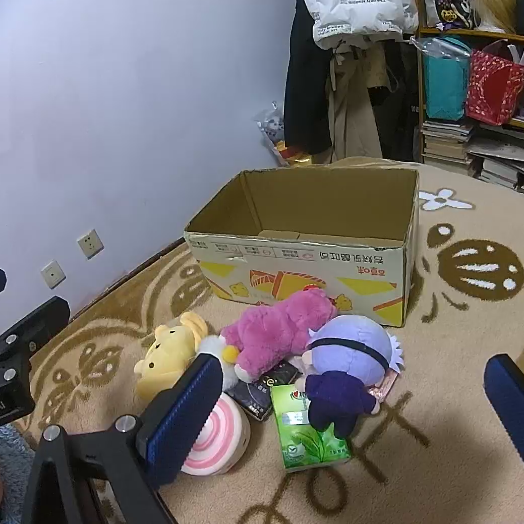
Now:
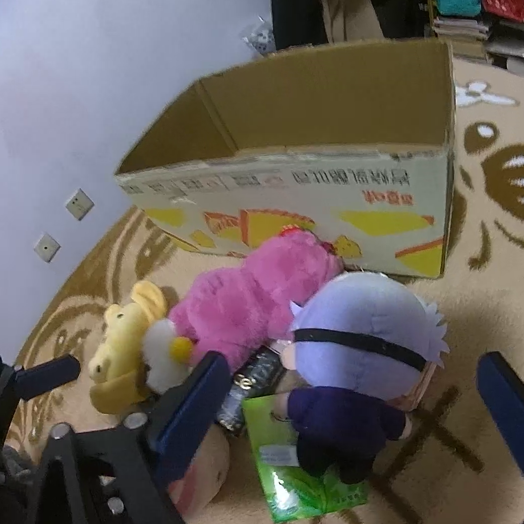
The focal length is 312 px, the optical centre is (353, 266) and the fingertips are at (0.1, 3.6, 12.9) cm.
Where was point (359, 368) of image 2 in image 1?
[350, 359]
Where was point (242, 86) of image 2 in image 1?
[275, 185]
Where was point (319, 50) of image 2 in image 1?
[333, 168]
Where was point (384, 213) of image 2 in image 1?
[368, 280]
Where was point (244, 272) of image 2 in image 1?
[280, 308]
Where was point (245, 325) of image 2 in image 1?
[279, 340]
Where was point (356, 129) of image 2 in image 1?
[352, 225]
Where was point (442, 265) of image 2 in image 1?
[403, 318]
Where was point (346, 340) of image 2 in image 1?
[344, 343]
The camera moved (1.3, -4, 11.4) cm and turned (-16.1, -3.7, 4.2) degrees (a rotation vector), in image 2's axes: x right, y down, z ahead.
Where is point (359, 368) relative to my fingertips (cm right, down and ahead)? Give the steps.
Same point in image 1: (350, 359)
Lens distortion: small
Without the rotation = (350, 359) rotated by (16.1, 3.7, -4.2) degrees = (373, 268)
Parallax in y = 268 − 368 = -100 px
Pixels from centre = 268 − 266 = 2 px
Depth = (focal length × move down − pixels from centre × move ahead) / parallax = (312 × (-4) − 2 × 11.4) / (-100) = (-1248 − 22.8) / (-100) = -1270.8 / (-100) = 12.7 cm
Right of the camera ≈ 0.2 cm
Down from the camera ≈ 4.3 cm
From the fingertips = (right, down, depth) − fingertips = (0.2, 4.3, 12.7) − (0.1, 3.6, 12.9) = (0.1, 0.7, -0.2) cm
Between the fingers? yes
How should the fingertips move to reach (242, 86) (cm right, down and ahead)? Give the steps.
Same point in image 1: (275, 185)
Lens distortion: too large to triangulate
Depth by eye ≈ 24.7 cm
Right of the camera ≈ -10.6 cm
Down from the camera ≈ -17.1 cm
From the fingertips = (right, down, depth) − fingertips = (-10.6, -17.1, 24.7) − (0.1, 3.6, 12.9) = (-10.7, -20.7, 11.8) cm
Between the fingers? no
